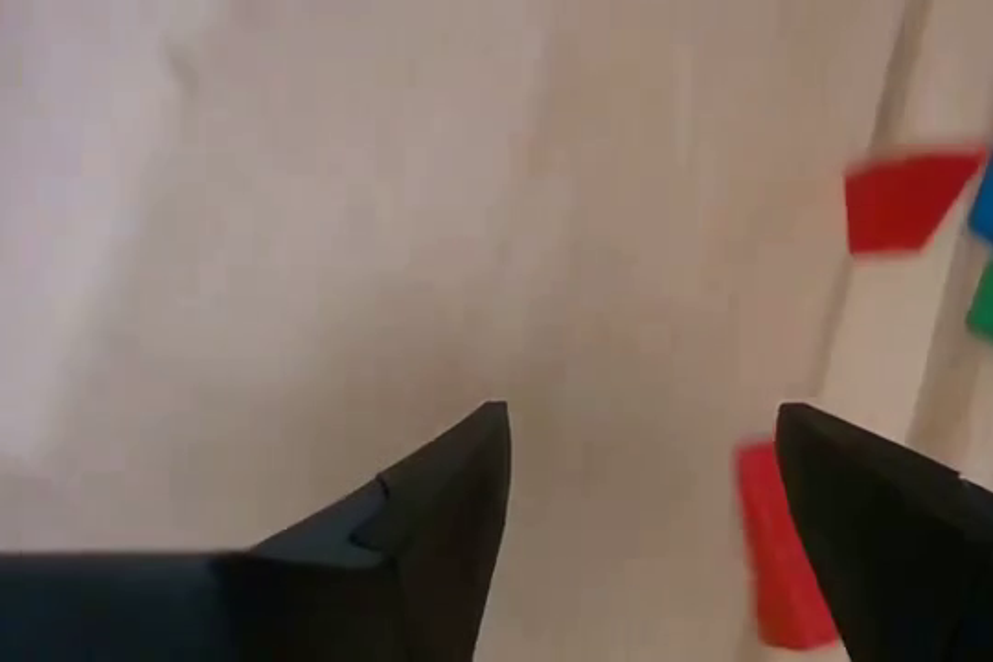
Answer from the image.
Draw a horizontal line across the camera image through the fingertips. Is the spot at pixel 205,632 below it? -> Yes.
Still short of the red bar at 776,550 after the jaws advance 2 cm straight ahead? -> Yes
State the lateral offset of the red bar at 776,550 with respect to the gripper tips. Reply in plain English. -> The lateral move that lines the hand up with the red bar at 776,550 is 49 mm right.
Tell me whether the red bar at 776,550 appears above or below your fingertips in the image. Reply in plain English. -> The red bar at 776,550 appears below the fingertips in the image.
